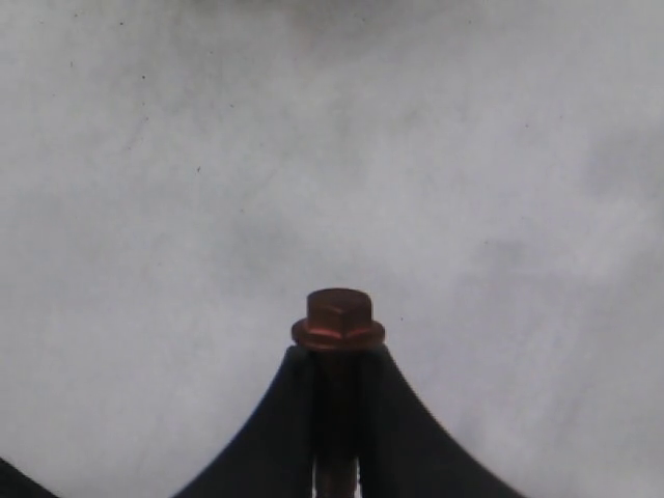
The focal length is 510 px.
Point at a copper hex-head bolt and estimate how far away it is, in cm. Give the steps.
Pixel: (337, 329)
Endpoints: (331, 288), (356, 454)
Size in pixels = √((356 − 331)² + (454 − 288)²) = 168 px
True size ≈ 3.4 cm
Depth = focal length × true size / size in pixels = 510 × 3.4 / 168 = 10.3 cm
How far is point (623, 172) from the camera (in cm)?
20.1
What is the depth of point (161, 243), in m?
0.225
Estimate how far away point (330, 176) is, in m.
0.217
